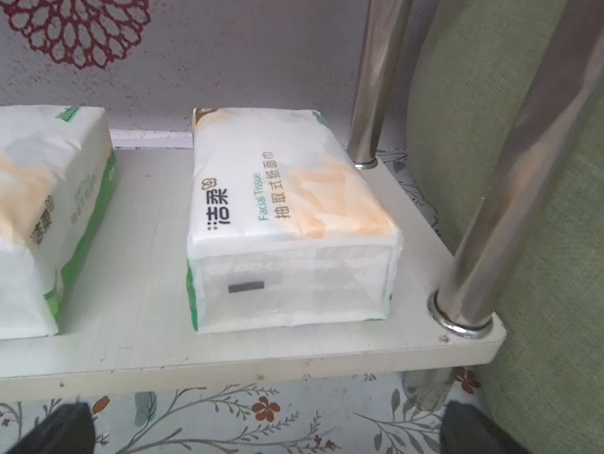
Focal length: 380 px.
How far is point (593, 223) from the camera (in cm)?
14.9
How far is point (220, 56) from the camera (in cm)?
47.6
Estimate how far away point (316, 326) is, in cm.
18.1
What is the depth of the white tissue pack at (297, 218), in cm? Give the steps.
True span ≈ 8.2 cm
Edge pixels: (189, 220), (390, 217)
Span in pixels = √((390 - 189)² + (220 - 217)²) = 201 px
Distance = focal length · true span / span in pixels = 380 · 8.2 / 201 = 15.5 cm
